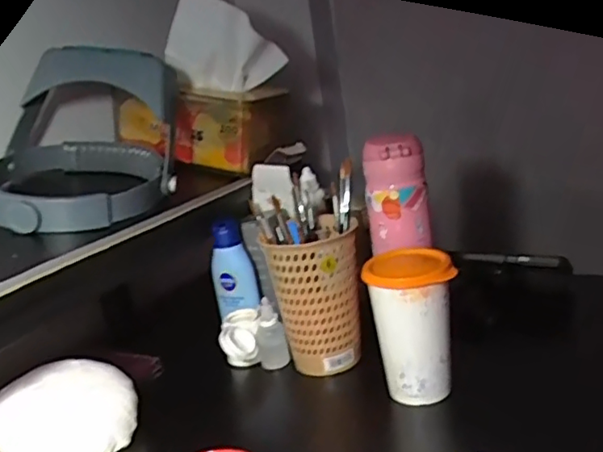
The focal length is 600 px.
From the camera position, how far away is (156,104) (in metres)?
0.66

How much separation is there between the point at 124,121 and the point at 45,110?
0.314ft

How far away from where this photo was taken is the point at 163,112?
664mm

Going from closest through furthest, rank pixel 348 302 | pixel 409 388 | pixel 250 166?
pixel 409 388 → pixel 348 302 → pixel 250 166

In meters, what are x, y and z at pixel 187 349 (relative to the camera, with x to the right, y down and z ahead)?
(-0.152, 0.167, 0.813)

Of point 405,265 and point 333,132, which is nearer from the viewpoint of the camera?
point 405,265

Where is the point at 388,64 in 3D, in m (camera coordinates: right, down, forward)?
(0.151, -0.280, 1.026)

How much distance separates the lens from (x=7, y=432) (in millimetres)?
525

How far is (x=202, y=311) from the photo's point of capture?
0.80 metres

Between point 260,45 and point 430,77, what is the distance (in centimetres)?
29.4

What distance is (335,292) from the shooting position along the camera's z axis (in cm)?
57.9

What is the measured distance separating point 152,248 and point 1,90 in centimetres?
34.2

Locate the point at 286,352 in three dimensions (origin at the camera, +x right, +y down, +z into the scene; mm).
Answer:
(-16, 134, 636)

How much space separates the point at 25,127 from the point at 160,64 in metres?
0.16

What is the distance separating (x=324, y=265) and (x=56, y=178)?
363mm

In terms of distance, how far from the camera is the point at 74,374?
57.4 centimetres

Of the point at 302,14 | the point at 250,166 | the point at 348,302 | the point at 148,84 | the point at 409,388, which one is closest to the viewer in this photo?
the point at 409,388

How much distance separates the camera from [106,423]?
53.4 centimetres

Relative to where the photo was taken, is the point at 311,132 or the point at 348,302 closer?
the point at 348,302

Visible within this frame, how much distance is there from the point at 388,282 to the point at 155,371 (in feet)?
1.04

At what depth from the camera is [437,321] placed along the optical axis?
0.50 meters

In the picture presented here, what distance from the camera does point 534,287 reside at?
0.72m

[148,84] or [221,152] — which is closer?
[148,84]
